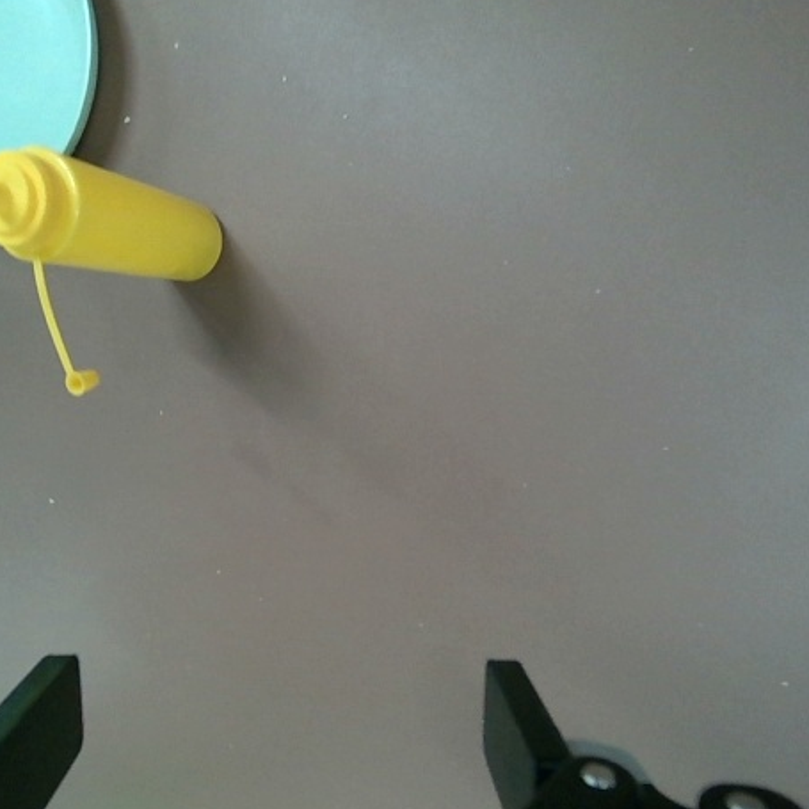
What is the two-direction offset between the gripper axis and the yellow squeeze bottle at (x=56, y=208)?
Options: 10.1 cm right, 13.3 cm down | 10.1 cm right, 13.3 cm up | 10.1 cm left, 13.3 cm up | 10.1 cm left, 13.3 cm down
10.1 cm left, 13.3 cm up
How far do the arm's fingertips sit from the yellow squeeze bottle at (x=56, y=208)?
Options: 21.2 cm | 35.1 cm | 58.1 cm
21.2 cm
